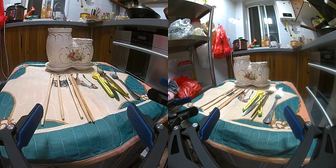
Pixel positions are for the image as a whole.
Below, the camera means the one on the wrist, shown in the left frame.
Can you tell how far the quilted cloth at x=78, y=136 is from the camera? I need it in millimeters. 133
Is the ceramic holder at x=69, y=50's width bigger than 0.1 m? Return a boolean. true
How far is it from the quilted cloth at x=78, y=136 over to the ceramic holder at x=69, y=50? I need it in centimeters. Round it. 27
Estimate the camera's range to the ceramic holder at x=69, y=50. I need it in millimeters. 338
